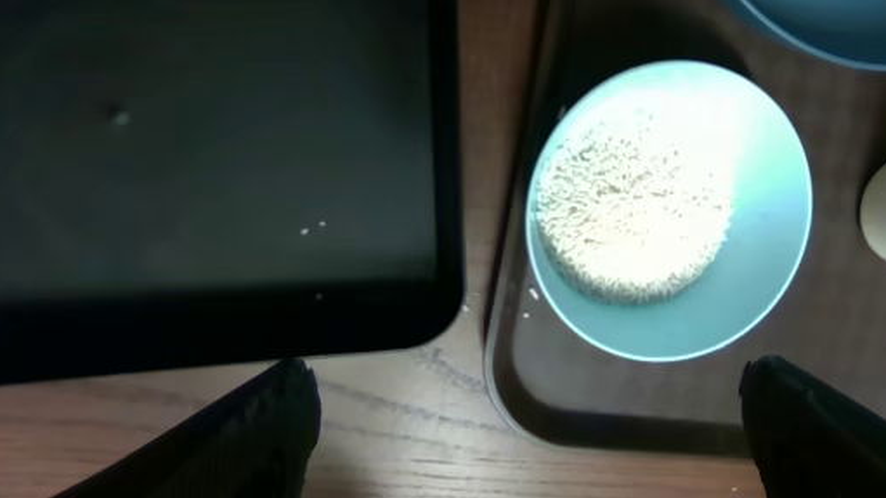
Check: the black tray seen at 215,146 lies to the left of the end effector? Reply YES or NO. YES.
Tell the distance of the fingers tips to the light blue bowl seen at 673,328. Approximately 170 mm.
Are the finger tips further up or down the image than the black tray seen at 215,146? Down.
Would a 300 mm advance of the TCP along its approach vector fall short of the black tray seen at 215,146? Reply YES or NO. NO.
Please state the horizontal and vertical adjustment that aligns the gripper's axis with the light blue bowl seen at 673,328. Right by 66 mm, down by 93 mm.
